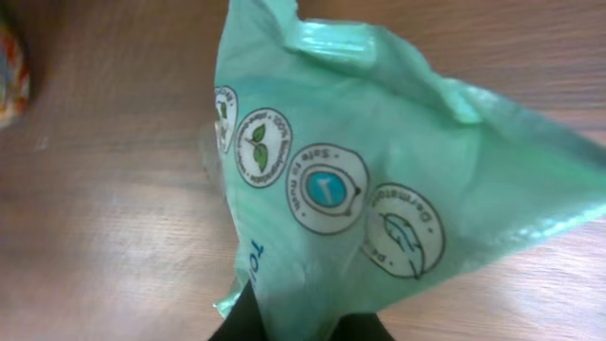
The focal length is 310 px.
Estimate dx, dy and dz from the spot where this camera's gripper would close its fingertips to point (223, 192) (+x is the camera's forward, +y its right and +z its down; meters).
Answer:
(0.048, -0.035, -0.024)

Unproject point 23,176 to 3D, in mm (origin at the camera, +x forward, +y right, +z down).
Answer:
(170, -155, 4)

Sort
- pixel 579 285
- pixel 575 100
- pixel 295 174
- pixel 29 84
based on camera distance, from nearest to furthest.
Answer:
pixel 295 174, pixel 575 100, pixel 579 285, pixel 29 84

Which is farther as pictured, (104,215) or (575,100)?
(104,215)

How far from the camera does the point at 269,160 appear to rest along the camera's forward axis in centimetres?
7.8

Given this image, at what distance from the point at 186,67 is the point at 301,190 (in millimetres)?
84

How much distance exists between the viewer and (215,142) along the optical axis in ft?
0.441

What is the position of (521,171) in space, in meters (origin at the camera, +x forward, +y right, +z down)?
(0.102, 0.074, 0.001)

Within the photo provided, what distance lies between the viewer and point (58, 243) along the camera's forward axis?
0.184 metres

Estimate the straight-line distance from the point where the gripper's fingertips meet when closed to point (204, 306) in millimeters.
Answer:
105

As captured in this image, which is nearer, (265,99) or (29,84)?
(265,99)

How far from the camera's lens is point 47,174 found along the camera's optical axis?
0.165 meters

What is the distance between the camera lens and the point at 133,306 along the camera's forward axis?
189 millimetres

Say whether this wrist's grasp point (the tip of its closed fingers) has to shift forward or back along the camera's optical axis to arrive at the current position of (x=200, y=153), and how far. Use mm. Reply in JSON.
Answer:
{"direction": "forward", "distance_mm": 44}

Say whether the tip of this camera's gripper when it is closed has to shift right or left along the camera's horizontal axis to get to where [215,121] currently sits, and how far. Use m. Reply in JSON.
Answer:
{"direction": "left", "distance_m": 0.036}

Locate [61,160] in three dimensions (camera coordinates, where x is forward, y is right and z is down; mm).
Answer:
(159, -125, -5)

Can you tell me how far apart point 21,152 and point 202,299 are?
0.414 feet

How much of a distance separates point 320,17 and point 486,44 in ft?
0.182

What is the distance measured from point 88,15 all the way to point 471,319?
0.695ft

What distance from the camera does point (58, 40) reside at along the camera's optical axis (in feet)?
0.440

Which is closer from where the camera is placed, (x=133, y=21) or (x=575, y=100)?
(x=575, y=100)

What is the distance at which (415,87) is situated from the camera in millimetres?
100

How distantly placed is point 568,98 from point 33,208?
260 mm

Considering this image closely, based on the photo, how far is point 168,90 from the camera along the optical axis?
13.1 centimetres

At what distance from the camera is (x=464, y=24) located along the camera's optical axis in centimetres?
9.9

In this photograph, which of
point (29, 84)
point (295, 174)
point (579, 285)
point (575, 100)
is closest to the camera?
point (295, 174)
